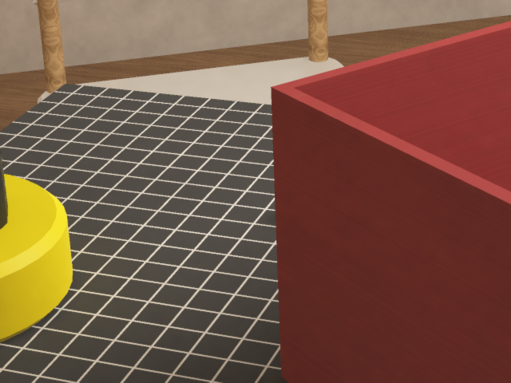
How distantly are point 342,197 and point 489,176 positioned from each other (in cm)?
11.1

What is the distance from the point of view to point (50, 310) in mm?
583

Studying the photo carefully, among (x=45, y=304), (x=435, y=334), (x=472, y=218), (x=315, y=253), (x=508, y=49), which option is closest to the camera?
(x=472, y=218)

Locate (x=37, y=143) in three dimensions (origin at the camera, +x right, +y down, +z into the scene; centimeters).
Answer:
(-12.0, -2.6, 76.0)

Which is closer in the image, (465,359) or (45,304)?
(465,359)

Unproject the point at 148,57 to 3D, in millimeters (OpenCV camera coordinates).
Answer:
(-264, -331, 3426)

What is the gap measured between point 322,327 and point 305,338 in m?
0.01

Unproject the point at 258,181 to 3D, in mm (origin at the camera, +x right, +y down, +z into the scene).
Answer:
(1, -5, 703)

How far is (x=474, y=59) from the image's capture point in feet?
1.74

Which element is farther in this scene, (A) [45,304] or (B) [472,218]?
(A) [45,304]

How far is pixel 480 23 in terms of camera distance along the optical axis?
356.8 cm

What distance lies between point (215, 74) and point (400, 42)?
61.38 inches

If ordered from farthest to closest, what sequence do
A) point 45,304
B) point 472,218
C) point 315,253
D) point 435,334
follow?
point 45,304
point 315,253
point 435,334
point 472,218

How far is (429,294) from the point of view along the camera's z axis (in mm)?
440

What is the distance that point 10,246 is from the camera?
0.57 meters

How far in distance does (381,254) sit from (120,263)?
0.656 ft

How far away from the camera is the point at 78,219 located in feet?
2.20

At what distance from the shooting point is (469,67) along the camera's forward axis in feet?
1.74

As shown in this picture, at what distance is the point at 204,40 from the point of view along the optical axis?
344.8 centimetres

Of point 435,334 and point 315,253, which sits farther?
point 315,253

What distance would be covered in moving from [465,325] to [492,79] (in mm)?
143

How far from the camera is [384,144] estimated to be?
43.9 cm

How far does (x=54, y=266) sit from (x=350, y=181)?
17.0 cm
